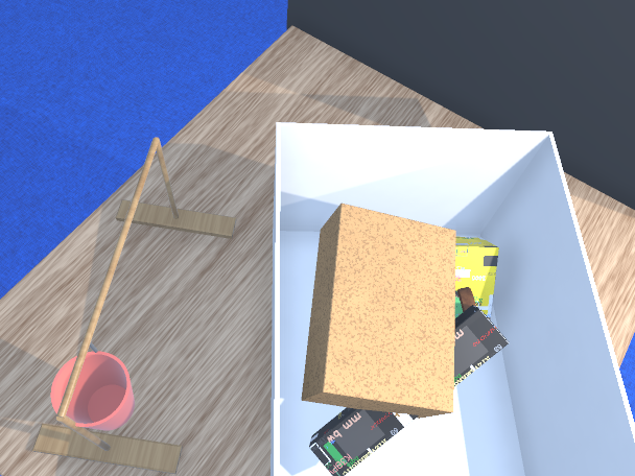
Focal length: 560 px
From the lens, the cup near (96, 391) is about 58 centimetres away.
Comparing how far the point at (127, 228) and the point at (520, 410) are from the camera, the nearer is the point at (127, 228).
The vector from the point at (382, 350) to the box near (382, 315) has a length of 3 centimetres.
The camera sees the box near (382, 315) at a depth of 53 centimetres.
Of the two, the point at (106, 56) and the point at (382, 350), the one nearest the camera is the point at (382, 350).
